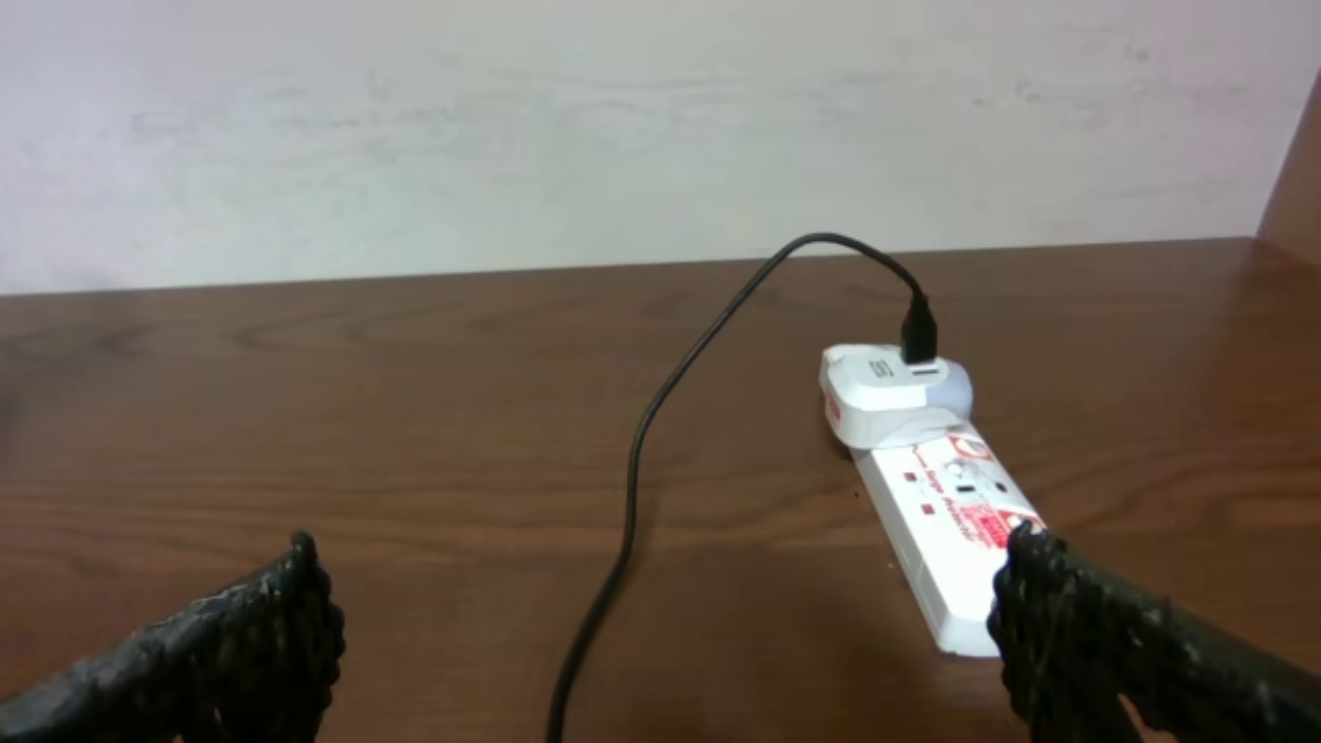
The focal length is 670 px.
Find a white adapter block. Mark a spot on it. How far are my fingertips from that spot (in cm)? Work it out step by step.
Where the fingertips would meet: pixel (652, 614), depth ~ 9.5 cm
White adapter block: pixel (952, 504), depth ~ 29.7 cm
Forward = object depth - fingertip depth = 29.7 - 9.5 = 20.2 cm
Right of the fingertips ~ 13.3 cm
Down from the fingertips ~ 2.6 cm
Total distance = sqrt(forward**2 + right**2 + down**2) = sqrt(20.2**2 + 13.3**2 + 2.6**2) = 24.3 cm
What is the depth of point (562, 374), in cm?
45.9
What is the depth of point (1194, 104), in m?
0.553
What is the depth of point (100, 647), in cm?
28.7
